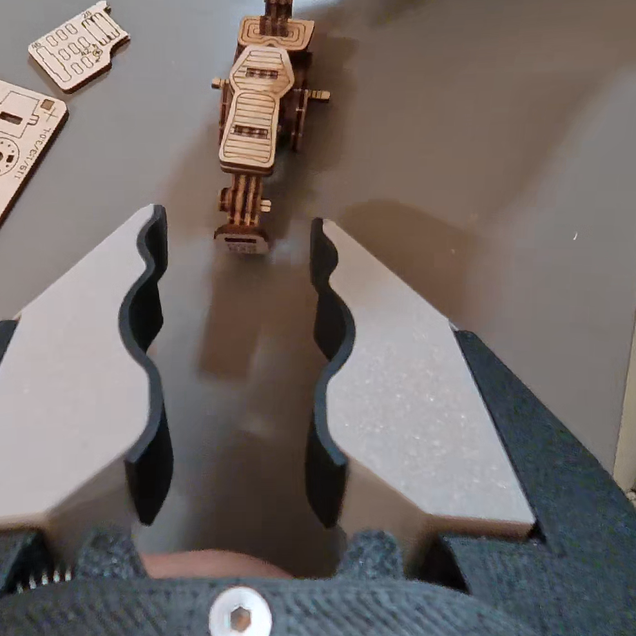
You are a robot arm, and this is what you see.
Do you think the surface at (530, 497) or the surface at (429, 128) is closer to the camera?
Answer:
The surface at (530, 497).
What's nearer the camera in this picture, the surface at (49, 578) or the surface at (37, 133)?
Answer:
The surface at (49, 578).
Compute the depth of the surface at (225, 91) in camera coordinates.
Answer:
About 15.4 centimeters.
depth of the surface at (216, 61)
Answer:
About 18.8 centimeters.
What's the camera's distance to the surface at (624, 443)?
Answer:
About 18.2 centimeters.
